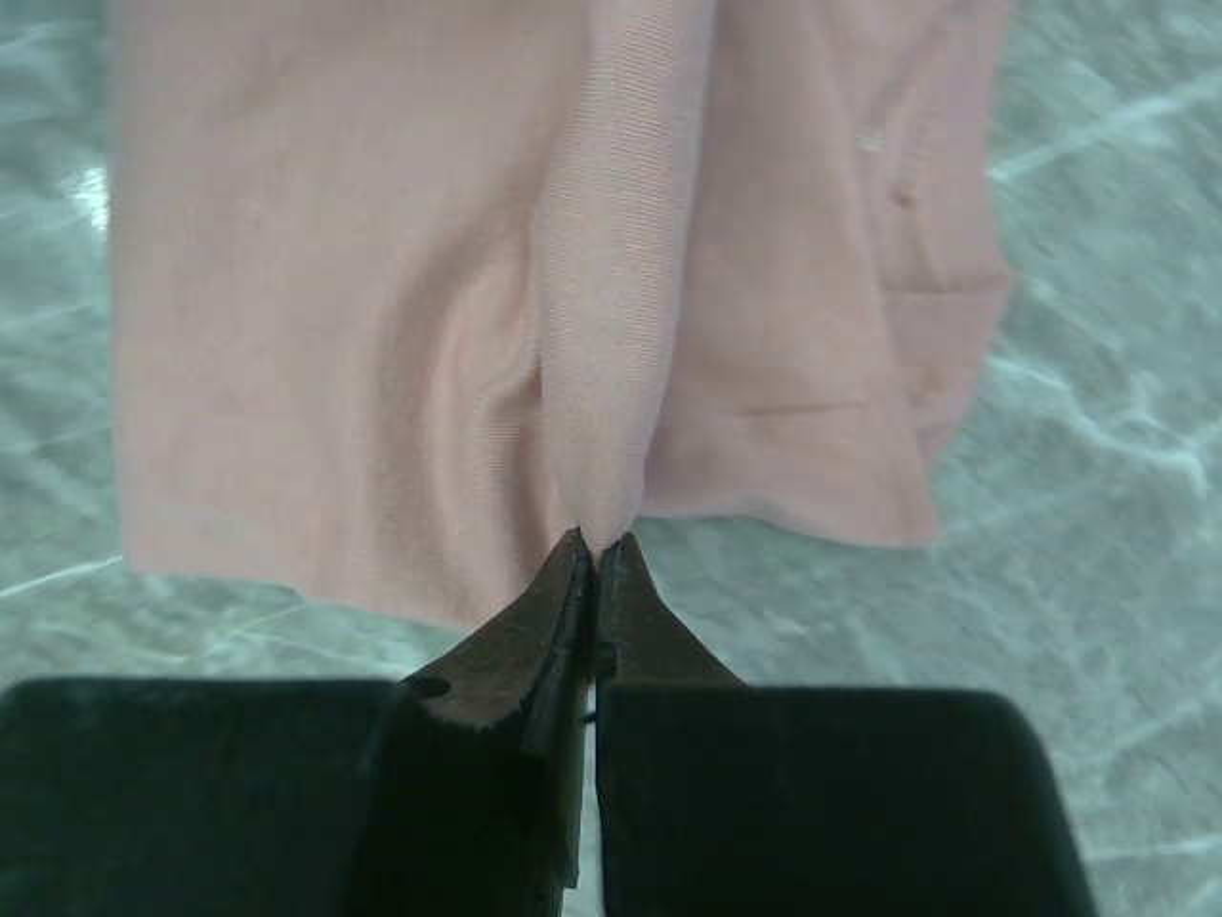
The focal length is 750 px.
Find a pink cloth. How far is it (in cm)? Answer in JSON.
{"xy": [485, 276], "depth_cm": 20.8}
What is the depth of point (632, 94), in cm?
12.4
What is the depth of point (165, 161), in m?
0.204
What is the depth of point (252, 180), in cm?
20.6
